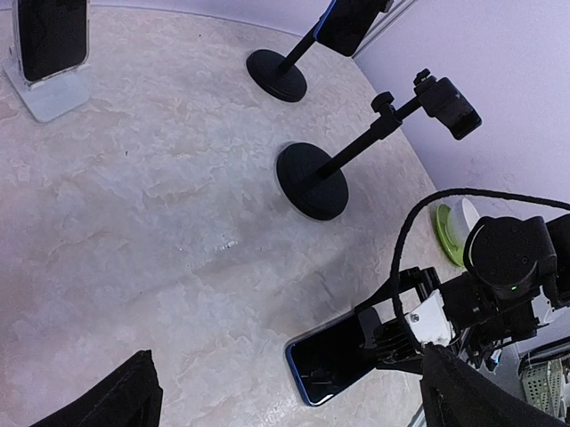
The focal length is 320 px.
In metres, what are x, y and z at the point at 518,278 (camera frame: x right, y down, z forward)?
(0.176, 0.049, 0.189)

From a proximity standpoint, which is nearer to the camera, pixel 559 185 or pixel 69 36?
pixel 69 36

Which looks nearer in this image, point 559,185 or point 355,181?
point 355,181

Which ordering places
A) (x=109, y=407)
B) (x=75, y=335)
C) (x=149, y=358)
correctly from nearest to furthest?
1. (x=109, y=407)
2. (x=149, y=358)
3. (x=75, y=335)

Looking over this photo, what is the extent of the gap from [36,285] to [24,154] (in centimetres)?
11.8

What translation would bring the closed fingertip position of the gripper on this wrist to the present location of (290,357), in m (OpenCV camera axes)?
(0.003, 0.087, 0.187)

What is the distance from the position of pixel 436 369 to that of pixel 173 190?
0.887 feet

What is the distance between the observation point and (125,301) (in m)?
0.22

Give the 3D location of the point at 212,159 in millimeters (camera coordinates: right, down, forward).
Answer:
(-81, -60, 336)

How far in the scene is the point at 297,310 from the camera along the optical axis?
31.5cm

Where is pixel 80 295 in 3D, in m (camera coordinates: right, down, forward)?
(-0.157, 0.063, 0.200)

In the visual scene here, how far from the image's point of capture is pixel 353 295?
373 millimetres

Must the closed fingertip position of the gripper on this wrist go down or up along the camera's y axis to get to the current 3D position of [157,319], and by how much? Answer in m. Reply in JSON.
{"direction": "down", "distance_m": 0.034}

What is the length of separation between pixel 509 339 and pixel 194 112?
0.69 m

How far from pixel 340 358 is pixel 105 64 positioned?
1.407 feet

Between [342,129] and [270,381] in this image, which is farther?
[342,129]

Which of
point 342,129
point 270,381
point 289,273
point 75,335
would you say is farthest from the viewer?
point 342,129

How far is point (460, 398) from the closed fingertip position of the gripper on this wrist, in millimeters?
54

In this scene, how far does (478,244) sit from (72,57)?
38.9 centimetres

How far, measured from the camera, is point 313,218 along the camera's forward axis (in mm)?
390

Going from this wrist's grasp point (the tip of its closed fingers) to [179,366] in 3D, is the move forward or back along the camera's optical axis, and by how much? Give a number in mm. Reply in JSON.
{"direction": "forward", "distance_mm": 128}

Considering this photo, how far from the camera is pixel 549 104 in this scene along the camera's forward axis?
513mm

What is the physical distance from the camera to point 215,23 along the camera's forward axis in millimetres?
463

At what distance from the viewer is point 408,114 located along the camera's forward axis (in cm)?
30.5

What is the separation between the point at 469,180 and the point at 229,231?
665 millimetres

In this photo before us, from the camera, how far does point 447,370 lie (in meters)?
0.07

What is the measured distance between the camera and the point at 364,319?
0.36m
